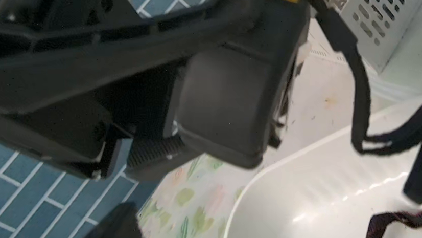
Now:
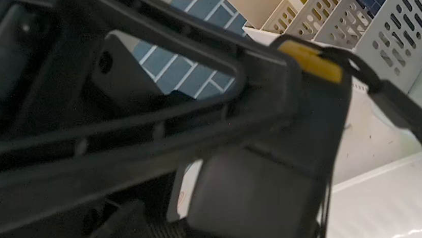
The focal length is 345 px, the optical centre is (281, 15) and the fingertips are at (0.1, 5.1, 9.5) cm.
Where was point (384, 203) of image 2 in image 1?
[360, 158]
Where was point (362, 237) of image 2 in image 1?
[343, 189]
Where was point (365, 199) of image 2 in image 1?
[344, 154]
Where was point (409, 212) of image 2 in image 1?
[384, 163]
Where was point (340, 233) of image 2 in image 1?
[323, 186]
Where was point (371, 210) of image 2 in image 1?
[350, 164]
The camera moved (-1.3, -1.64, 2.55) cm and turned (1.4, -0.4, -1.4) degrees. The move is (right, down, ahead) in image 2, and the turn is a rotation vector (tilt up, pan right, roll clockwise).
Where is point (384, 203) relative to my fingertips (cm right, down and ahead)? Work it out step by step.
Match in image 1: (360, 158)
Lens distortion: small
Corrected for the turn = (360, 158) rotated by (-1.4, 0.4, 1.4) degrees = (360, 170)
Shift in y = 170 - 203 = -33 px
Pixels from centre = 170 - 15 = 155 px
Depth = (focal length · move down - pixels from centre · move ahead) / shift = (345 · (-1.64) - 155 · 2.55) / (-33) = (-565.8 - 395.25) / (-33) = -961.05 / (-33) = 29.1 cm
Right of the camera ≈ 8.7 cm
Down from the camera ≈ 14.8 cm
Offset = (right, down, depth) - fingertips = (8.7, 14.8, 29.1) - (0.1, 5.1, 9.5) = (8.6, 9.7, 19.6) cm
Between the fingers? no
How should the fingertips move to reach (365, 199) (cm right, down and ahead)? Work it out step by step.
Match in image 1: (344, 154)
Lens distortion: small
Corrected for the turn = (344, 154) rotated by (-1.4, 0.4, 1.4) degrees = (344, 166)
Shift in y = 166 - 199 = -33 px
Pixels from centre = 166 - 15 = 151 px
Depth = (focal length · move down - pixels from centre · move ahead) / shift = (345 · (-1.64) - 151 · 2.55) / (-33) = (-565.8 - 385.05) / (-33) = -950.85 / (-33) = 28.8 cm
Right of the camera ≈ 6.9 cm
Down from the camera ≈ 14.3 cm
Offset = (right, down, depth) - fingertips = (6.9, 14.3, 28.8) - (0.1, 5.1, 9.5) = (6.8, 9.2, 19.3) cm
Between the fingers? no
